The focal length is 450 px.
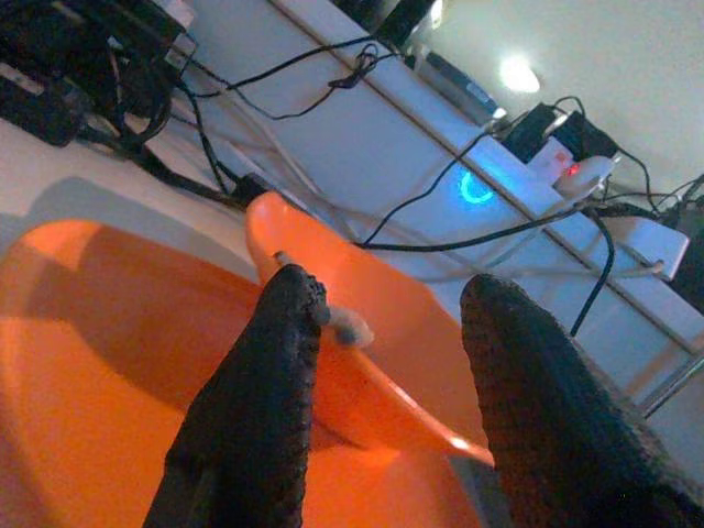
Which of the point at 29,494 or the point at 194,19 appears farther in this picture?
the point at 194,19

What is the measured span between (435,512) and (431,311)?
0.466 feet

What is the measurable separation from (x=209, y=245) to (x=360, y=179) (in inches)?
9.53

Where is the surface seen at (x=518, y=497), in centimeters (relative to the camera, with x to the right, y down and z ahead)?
(2.5, 3.5, 6.7)

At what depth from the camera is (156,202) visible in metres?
0.328

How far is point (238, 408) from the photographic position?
62 mm

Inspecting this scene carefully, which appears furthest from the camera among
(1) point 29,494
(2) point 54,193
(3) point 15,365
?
(2) point 54,193

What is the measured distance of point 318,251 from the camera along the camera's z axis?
11.45 inches

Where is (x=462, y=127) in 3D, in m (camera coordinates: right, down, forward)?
(0.122, -0.156, 0.499)

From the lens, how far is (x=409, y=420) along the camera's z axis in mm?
155

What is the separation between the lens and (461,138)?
0.501 metres

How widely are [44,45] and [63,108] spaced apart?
0.036 metres

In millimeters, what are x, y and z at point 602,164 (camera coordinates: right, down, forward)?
(291, -118, 516)

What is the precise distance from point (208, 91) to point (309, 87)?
120 mm

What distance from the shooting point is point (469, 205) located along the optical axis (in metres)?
0.515

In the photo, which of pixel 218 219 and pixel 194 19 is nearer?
pixel 218 219

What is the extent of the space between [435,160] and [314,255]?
11.10 inches

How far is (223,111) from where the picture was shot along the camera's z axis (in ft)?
1.723

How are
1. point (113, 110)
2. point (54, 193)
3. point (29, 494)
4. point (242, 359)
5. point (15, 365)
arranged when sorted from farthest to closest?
1. point (113, 110)
2. point (54, 193)
3. point (15, 365)
4. point (29, 494)
5. point (242, 359)

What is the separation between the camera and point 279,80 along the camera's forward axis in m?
0.519

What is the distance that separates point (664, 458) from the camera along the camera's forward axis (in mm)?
56

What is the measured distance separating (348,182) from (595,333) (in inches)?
13.79

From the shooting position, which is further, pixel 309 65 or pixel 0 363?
pixel 309 65
